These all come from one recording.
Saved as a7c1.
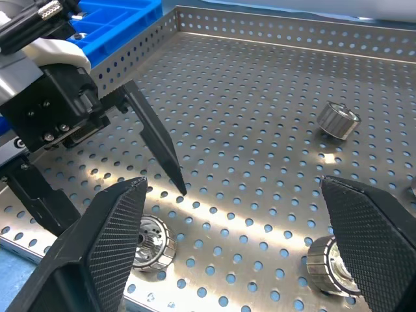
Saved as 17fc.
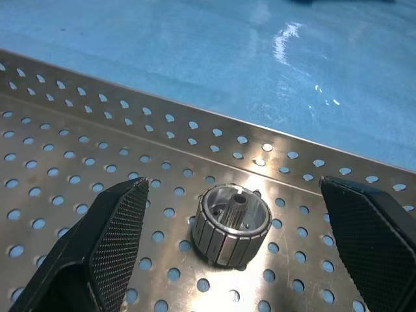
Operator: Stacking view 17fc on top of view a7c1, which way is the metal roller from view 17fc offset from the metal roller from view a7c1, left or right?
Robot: Left
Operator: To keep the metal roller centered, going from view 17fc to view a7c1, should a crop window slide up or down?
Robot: Up
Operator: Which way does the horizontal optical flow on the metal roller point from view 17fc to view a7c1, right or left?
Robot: Right
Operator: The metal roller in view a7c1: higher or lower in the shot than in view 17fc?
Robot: Higher
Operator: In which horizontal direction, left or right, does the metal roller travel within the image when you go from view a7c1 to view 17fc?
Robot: Left
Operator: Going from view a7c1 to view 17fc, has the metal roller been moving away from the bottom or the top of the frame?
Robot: The top
